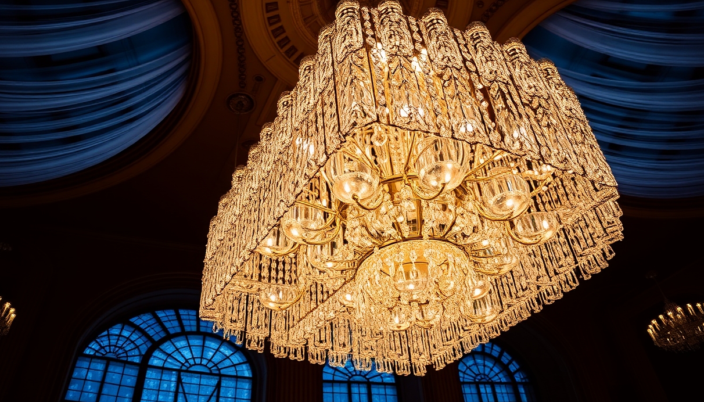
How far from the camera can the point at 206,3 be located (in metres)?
4.58

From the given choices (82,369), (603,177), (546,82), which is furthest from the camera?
(82,369)

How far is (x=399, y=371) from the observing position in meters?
4.17

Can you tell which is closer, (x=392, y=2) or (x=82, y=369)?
(x=392, y=2)

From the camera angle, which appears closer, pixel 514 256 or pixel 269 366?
pixel 514 256

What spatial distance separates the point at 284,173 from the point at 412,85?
37.6 inches

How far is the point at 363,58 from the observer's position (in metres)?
2.76

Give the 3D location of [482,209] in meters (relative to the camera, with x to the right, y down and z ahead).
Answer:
(0.86, 0.06, 3.04)

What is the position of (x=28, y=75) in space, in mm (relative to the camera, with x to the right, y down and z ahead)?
(-3358, -1306, 4758)

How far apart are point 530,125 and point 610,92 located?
3.87m

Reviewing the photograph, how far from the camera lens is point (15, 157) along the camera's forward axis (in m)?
5.59

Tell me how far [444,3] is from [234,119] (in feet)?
9.41

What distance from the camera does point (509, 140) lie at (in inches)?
102

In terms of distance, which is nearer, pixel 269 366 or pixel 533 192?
pixel 533 192

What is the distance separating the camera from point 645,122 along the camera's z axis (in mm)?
6390

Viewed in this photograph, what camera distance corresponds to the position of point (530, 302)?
12.0 ft

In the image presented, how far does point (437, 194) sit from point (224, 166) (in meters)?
4.51

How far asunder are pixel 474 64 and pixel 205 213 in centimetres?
543

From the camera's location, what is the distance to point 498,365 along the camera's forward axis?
31.2 ft

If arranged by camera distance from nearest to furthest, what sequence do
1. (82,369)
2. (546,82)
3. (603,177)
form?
(603,177) → (546,82) → (82,369)

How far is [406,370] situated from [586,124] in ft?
8.21

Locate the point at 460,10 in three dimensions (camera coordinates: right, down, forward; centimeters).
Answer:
(115, -203, 496)

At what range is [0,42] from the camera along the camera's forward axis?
4120mm
